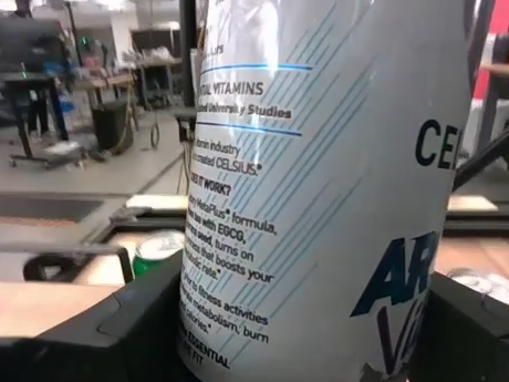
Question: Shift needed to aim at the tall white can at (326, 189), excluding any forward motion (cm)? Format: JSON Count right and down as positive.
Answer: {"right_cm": 0.3, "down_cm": -3.6}

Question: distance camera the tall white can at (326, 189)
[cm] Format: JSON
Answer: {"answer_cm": 6.1}

